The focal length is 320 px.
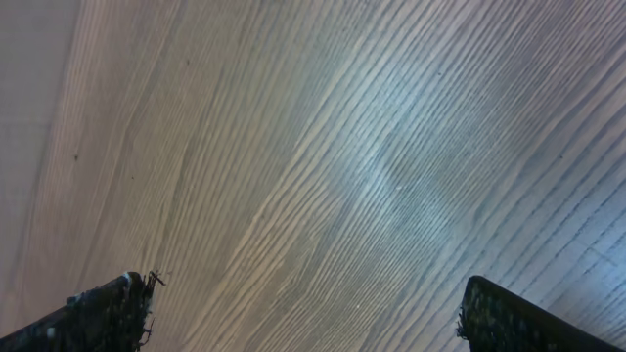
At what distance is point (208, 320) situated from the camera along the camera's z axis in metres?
0.398

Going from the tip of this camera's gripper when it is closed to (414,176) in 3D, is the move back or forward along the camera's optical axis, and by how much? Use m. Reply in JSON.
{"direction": "forward", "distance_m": 0.180}

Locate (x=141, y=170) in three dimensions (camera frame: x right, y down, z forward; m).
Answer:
(-0.222, -0.005, 0.416)

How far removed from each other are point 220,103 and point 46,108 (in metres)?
0.324

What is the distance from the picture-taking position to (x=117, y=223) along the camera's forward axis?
1.475ft

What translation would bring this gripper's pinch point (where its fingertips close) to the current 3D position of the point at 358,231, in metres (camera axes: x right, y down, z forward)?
(0.046, 0.019, 0.207)

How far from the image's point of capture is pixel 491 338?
8.2 centimetres

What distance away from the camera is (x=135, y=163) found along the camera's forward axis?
0.419 m

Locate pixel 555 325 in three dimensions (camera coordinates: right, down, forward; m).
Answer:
(0.050, 0.031, 0.064)

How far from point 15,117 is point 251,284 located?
41.9cm

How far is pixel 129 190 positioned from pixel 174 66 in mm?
181

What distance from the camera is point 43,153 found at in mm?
506

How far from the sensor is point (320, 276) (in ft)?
1.066

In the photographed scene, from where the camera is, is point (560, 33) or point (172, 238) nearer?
point (560, 33)

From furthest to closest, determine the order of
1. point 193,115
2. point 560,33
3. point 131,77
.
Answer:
point 131,77 → point 193,115 → point 560,33

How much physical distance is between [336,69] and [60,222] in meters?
0.515

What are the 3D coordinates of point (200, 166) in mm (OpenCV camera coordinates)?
(-130, -9, 373)

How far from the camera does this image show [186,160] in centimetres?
38.1

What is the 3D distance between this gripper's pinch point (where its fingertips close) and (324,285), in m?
0.243

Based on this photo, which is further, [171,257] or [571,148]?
[171,257]

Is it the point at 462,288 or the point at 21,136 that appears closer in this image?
the point at 462,288

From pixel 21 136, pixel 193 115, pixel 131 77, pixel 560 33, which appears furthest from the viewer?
pixel 21 136

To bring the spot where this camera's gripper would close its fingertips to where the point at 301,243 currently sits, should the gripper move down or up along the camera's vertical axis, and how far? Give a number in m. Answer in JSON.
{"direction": "down", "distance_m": 0.037}

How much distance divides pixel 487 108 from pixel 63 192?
1.939 ft

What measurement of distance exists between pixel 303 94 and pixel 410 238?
0.167 m

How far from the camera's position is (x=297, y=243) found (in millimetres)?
331

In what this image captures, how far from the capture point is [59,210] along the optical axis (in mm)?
509
